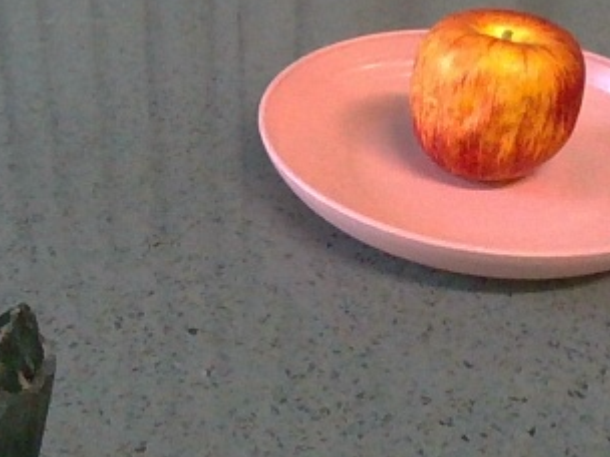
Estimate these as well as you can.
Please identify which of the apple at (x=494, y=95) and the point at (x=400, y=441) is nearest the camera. Closer: the point at (x=400, y=441)
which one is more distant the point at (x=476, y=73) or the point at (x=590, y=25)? The point at (x=590, y=25) is further.
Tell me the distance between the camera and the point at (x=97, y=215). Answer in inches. The depth is 12.8 inches.
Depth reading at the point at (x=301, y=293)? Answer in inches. Close to 11.3 inches.
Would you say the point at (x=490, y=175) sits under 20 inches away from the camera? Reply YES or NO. YES
